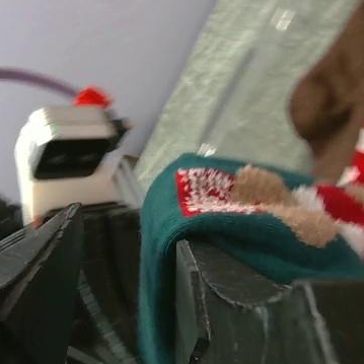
Measured sideways from the fingers, the position of the brown sock at column 337, row 101 is 15.7 cm right.
The along-axis distance from the fingertips to the brown sock at column 337, row 101 works out to 15.1 cm.
